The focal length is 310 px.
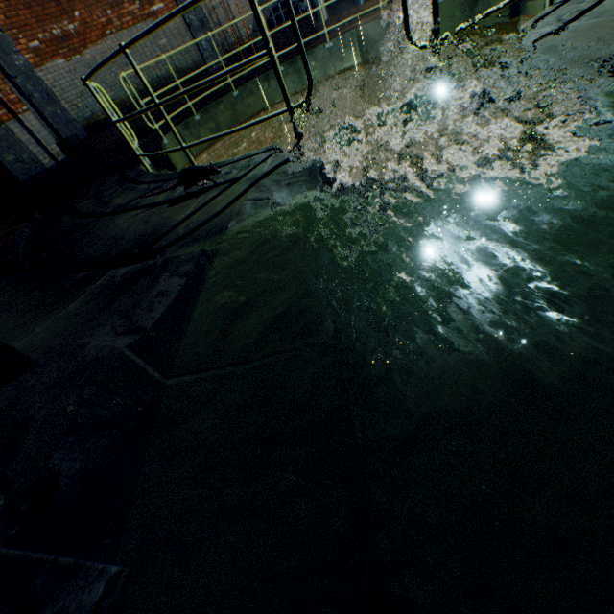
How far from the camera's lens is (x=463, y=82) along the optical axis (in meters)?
2.65

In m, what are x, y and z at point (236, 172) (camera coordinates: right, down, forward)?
(-0.69, -1.33, 3.03)

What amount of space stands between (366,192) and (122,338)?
192 centimetres

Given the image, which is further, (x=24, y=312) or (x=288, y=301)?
(x=24, y=312)

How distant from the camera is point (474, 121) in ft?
7.98

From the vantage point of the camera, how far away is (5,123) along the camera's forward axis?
708cm

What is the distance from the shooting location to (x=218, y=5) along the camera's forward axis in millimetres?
9820

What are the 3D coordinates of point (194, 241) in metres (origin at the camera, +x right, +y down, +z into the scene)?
(-0.82, -0.48, 2.22)

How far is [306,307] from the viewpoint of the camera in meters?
1.42

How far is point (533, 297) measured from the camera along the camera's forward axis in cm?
119

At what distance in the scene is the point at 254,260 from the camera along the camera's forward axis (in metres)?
1.83

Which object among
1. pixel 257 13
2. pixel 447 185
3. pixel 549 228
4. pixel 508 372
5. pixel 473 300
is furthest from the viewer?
pixel 257 13

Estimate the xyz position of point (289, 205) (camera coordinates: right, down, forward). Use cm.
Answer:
(-13, -73, 222)

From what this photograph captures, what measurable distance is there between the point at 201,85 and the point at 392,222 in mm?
2493

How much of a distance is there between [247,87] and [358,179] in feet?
24.9

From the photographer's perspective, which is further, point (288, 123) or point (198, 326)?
point (288, 123)

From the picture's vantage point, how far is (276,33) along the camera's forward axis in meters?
10.5

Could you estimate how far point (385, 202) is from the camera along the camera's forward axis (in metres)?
2.05

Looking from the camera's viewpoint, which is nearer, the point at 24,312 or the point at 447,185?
the point at 447,185

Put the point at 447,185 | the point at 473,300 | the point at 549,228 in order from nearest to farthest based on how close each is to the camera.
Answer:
the point at 473,300 < the point at 549,228 < the point at 447,185

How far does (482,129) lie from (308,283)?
2048mm

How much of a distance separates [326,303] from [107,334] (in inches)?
39.1

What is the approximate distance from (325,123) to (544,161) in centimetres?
955
